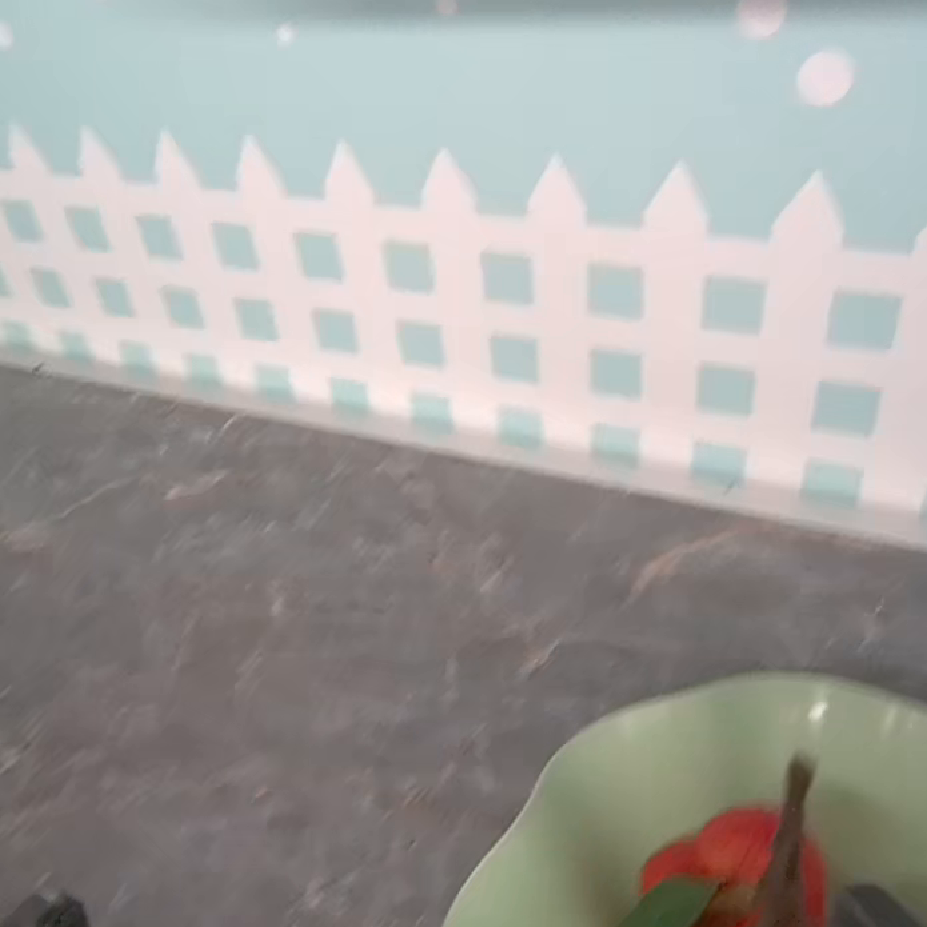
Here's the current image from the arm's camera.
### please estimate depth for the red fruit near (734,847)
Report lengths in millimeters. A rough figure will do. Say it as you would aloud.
Two hundred sixty-three millimetres.

